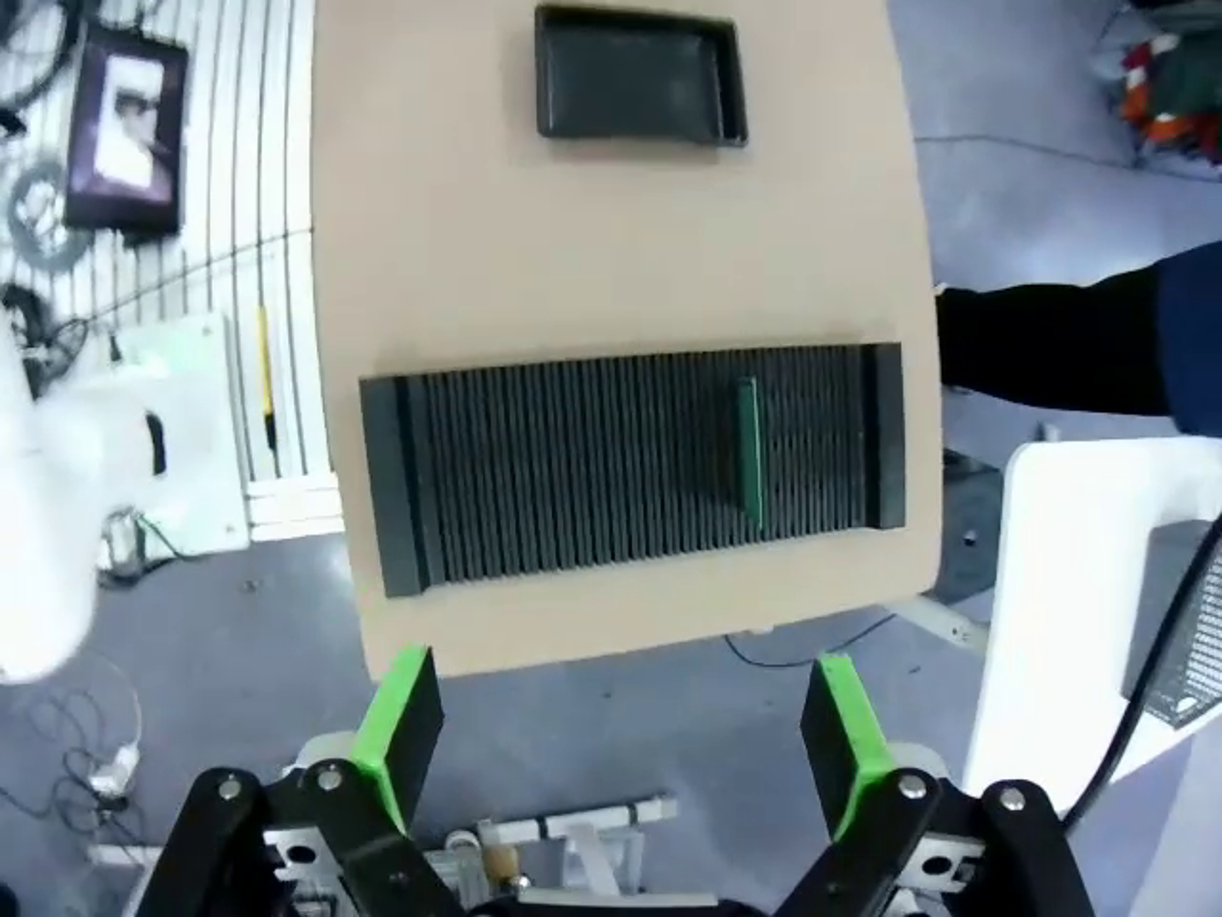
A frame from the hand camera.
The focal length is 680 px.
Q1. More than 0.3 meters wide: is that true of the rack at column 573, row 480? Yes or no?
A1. no

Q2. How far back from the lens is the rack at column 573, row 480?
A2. about 56.7 centimeters

